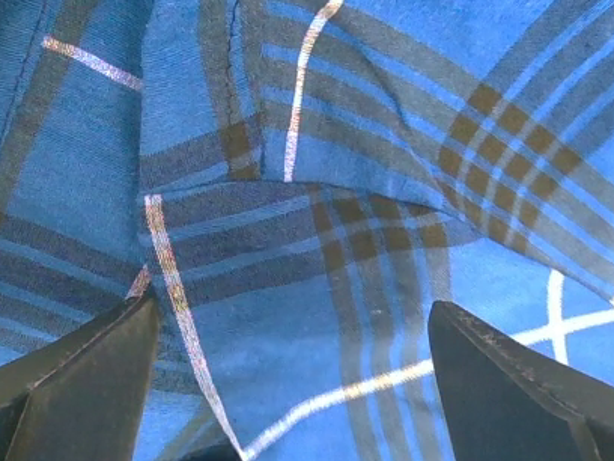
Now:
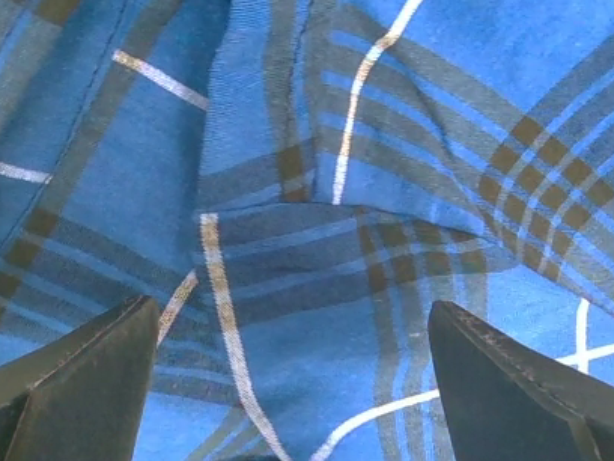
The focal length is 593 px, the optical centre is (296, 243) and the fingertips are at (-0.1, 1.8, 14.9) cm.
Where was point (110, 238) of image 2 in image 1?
[60, 233]
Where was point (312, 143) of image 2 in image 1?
[257, 119]
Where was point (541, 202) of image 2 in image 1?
[505, 173]
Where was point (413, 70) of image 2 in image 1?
[359, 39]
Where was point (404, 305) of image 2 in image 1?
[364, 282]
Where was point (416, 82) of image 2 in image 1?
[364, 52]
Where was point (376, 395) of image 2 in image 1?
[344, 376]
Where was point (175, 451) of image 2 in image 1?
[151, 443]
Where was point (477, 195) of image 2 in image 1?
[437, 167]
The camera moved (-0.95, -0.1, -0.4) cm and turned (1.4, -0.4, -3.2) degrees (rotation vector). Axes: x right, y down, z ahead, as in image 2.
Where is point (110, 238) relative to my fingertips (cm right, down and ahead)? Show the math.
Same point in image 1: (60, 233)
Lens distortion: small
Corrected for the turn = (60, 233) rotated by (-1.4, 0.4, 3.2) degrees = (65, 234)
Disparity in x = 65 − 110 = -45 px
Pixels from centre = 65 − 296 = -231 px
Depth = (focal length × move right − pixels from centre × move ahead) ÷ disparity = (593 × (-0.95) − (-231) × (-0.4)) ÷ (-45) = (-563.35 − 92.4) ÷ (-45) = -655.75 ÷ (-45) = 14.6 cm
Right of the camera = (x − centre x) × depth ÷ focal length = (110 − 296) × 14.6 ÷ 593 = -4.6 cm
Down from the camera = (y − centre y) × depth ÷ focal length = (238 − 243) × 14.6 ÷ 593 = -0.1 cm
Offset = (right, down, depth) − fingertips = (-4.6, -0.1, 14.6) − (-0.1, 1.8, 14.9) = (-4.5, -1.9, -0.3) cm
Is that point where the fingertips would close? maybe
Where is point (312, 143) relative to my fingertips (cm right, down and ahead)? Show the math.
Same point in image 1: (257, 119)
Lens distortion: small
Corrected for the turn = (257, 119) rotated by (-1.4, 0.4, 3.2) degrees = (268, 132)
Disparity in x = 268 − 312 = -44 px
Pixels from centre = 268 − 296 = -28 px
Depth = (focal length × move right − pixels from centre × move ahead) ÷ disparity = (593 × (-0.95) − (-28) × (-0.4)) ÷ (-44) = (-563.35 − 11.2) ÷ (-44) = -574.55 ÷ (-44) = 13.1 cm
Right of the camera = (x − centre x) × depth ÷ focal length = (312 − 296) × 13.1 ÷ 593 = 0.4 cm
Down from the camera = (y − centre y) × depth ÷ focal length = (143 − 243) × 13.1 ÷ 593 = -2.2 cm
Offset = (right, down, depth) − fingertips = (0.4, -2.2, 13.1) − (-0.1, 1.8, 14.9) = (0.5, -4.0, -1.8) cm
Is that point where the fingertips would close? no
